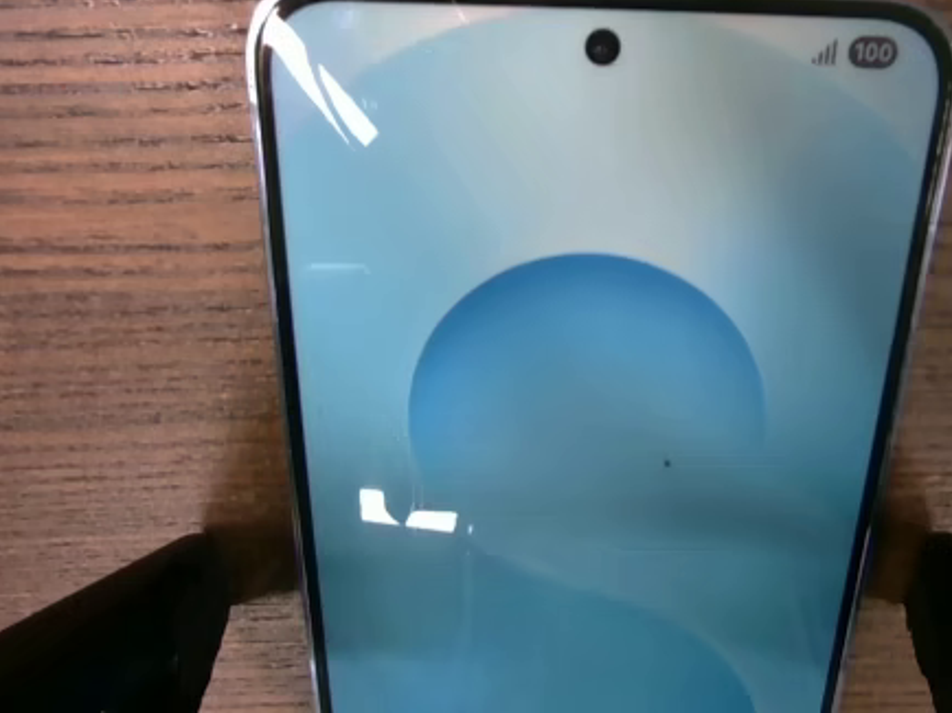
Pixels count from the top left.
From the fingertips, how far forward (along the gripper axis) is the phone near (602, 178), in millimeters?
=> 8
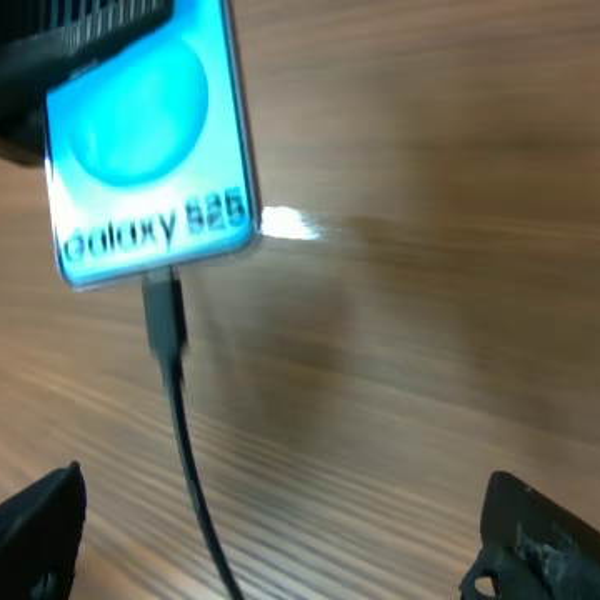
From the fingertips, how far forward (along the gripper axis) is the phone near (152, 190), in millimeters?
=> 89
